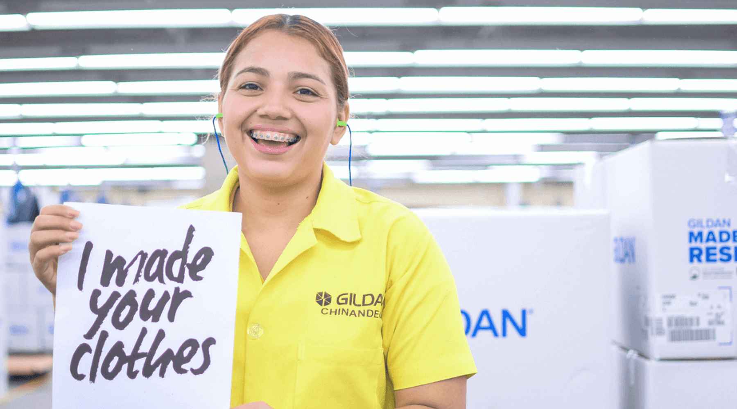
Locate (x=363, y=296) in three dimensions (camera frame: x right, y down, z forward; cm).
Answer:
(-1, 16, 99)

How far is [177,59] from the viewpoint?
6.44 m

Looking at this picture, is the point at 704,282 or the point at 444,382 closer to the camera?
the point at 444,382

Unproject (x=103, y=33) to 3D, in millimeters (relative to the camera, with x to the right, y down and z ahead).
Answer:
(-2763, -1788, 5969)

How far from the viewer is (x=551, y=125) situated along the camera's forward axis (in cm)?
1013

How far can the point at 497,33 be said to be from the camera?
19.3 feet

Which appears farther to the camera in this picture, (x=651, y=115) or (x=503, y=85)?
(x=651, y=115)

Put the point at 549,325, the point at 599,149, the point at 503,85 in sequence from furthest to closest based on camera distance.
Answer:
the point at 599,149, the point at 503,85, the point at 549,325

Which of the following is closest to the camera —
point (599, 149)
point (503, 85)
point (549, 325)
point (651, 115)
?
point (549, 325)

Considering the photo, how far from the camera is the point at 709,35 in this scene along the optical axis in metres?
5.74

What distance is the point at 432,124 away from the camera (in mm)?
9953

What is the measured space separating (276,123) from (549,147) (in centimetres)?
1175

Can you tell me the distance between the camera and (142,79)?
7.27m

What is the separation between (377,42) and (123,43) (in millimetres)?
2676

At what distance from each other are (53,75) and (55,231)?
24.3 ft

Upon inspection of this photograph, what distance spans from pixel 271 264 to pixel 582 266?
86 cm

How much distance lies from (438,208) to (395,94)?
6.43 m

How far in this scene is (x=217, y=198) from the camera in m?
1.14

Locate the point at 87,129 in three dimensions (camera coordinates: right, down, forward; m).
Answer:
(-4.98, -1.34, 10.12)

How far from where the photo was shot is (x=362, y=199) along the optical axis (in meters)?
1.15

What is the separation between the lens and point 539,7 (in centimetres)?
514

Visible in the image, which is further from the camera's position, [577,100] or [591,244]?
[577,100]

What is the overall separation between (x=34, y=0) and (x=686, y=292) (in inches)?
221
